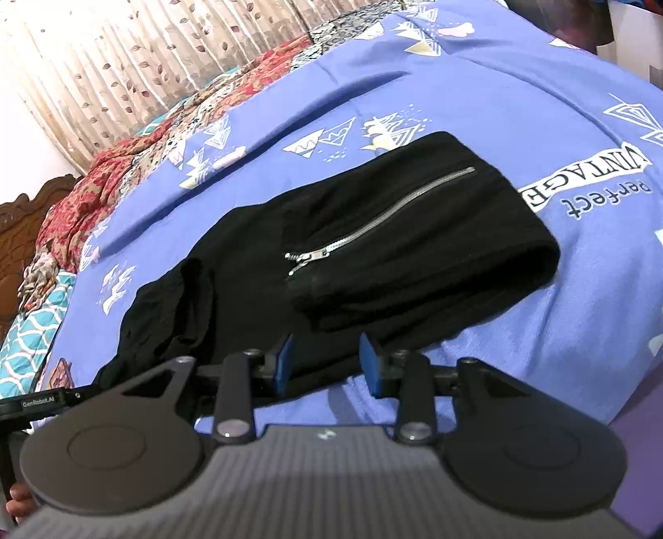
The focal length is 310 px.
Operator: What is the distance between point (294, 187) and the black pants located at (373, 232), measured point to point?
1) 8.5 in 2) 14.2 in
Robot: 1) 8.5 in
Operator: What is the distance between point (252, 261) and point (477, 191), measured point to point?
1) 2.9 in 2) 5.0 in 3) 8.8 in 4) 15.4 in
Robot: 3) 8.8 in
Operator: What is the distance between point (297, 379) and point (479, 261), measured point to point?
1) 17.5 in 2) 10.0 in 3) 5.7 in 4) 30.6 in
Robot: 3) 5.7 in
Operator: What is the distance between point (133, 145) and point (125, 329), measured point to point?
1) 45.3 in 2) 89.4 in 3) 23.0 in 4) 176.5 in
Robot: 1) 45.3 in
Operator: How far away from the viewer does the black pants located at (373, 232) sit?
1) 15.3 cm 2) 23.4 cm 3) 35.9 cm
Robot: 2) 23.4 cm
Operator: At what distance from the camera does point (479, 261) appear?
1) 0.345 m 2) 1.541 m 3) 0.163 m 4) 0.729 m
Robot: 3) 0.163 m
